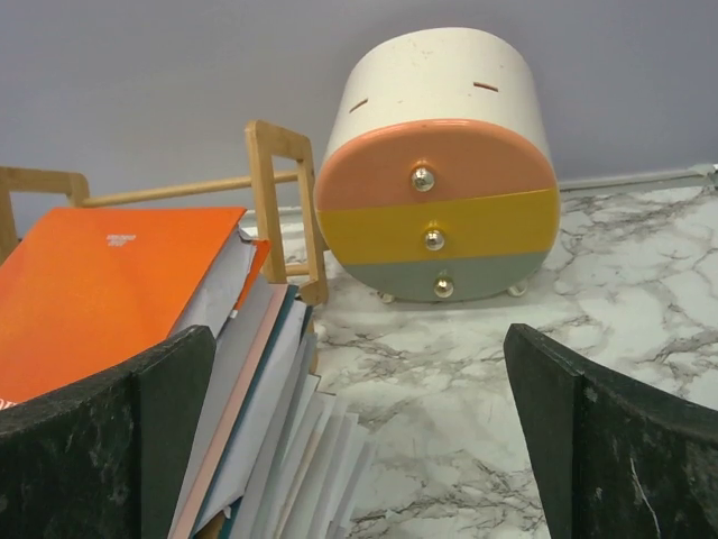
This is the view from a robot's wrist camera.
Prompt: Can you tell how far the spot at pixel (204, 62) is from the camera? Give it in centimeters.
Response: 58.7 centimeters

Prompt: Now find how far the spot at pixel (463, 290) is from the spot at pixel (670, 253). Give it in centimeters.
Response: 24.2 centimeters

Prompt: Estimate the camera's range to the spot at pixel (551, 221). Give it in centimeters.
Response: 44.0 centimeters

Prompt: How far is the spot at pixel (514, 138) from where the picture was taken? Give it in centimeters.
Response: 38.3 centimeters

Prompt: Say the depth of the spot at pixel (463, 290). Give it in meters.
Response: 0.536 meters

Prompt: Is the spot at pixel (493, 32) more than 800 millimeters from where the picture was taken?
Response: nope

